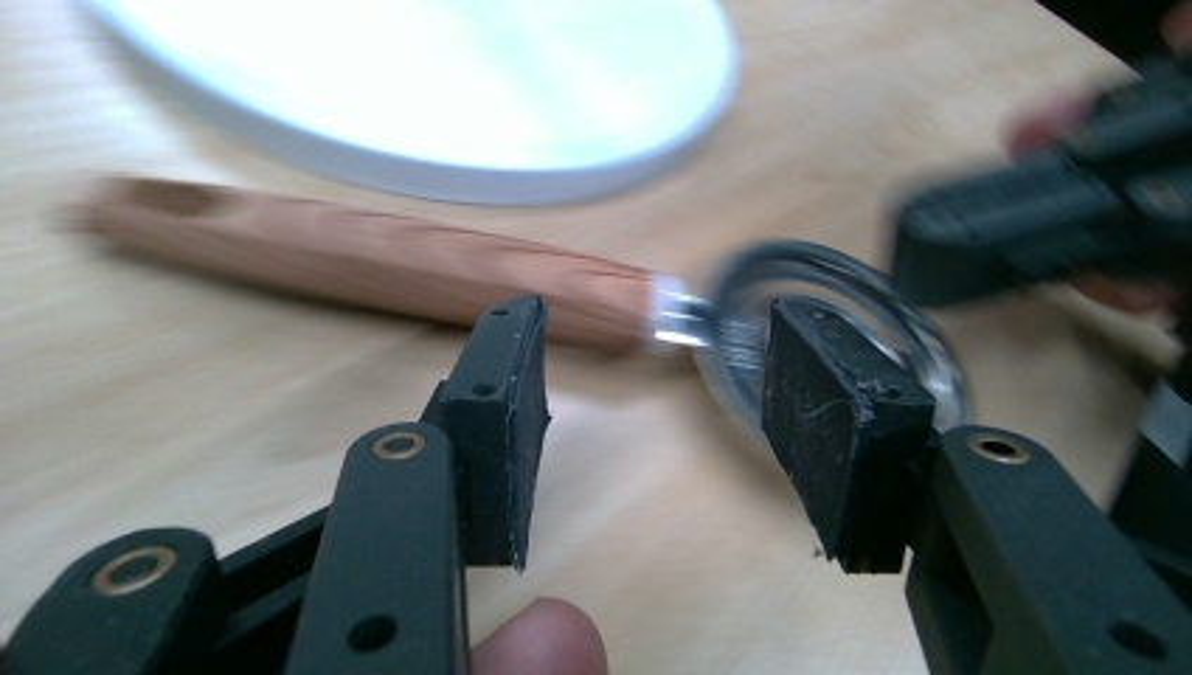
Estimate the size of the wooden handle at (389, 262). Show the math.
True span ≈ 11.4 cm
Edges: (83, 205), (649, 311)
Span in pixels = √((649 − 83)² + (311 − 205)²) = 576 px
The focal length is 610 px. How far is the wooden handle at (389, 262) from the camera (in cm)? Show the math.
Depth = focal length × true span / span in pixels = 610 × 11.4 / 576 = 12.1 cm
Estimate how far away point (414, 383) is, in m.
0.128
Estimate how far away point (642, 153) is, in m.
0.177
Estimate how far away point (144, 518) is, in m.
0.100
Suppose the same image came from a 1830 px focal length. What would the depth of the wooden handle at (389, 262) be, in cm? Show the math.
Depth = focal length × true span / span in pixels = 1830 × 11.4 / 576 = 36.2 cm
